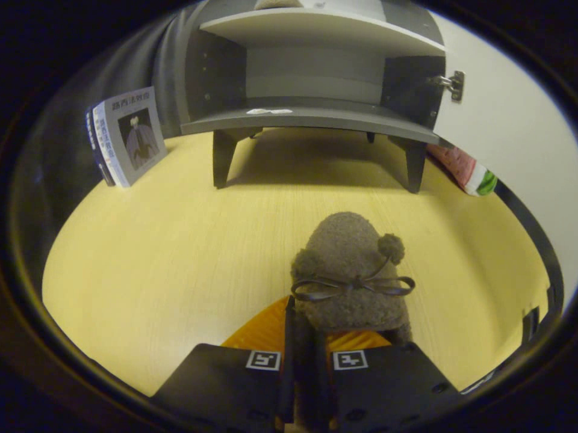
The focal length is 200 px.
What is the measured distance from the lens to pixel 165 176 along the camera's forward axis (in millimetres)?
355

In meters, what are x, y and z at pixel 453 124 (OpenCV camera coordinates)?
(0.205, -0.142, 0.158)

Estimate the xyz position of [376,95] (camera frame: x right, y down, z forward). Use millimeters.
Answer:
(214, -369, 384)

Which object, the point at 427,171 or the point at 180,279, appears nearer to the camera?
the point at 180,279

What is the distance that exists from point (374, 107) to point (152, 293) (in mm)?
506

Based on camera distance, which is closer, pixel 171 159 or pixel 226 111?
pixel 226 111

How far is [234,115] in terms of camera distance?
214 millimetres

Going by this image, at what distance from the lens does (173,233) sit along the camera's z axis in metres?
0.234

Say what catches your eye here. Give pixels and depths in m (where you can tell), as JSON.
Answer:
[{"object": "metal hinge", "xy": [453, 84]}, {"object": "small white scrap", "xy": [264, 110], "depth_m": 0.225}, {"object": "grey shoe cabinet", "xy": [310, 118], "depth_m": 0.204}, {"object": "yellow wooden table", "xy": [159, 258], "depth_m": 0.202}, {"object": "brown fuzzy shoe", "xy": [349, 264]}]

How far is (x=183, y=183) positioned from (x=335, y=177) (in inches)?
10.82

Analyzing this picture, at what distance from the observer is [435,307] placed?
0.141 metres

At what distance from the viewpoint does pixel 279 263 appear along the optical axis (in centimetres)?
19.8

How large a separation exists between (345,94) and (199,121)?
377mm

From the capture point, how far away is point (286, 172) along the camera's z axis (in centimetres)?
34.0

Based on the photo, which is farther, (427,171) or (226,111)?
(427,171)

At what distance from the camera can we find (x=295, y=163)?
36.5 cm

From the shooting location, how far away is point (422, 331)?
4.89 inches

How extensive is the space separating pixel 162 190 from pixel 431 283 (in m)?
0.450
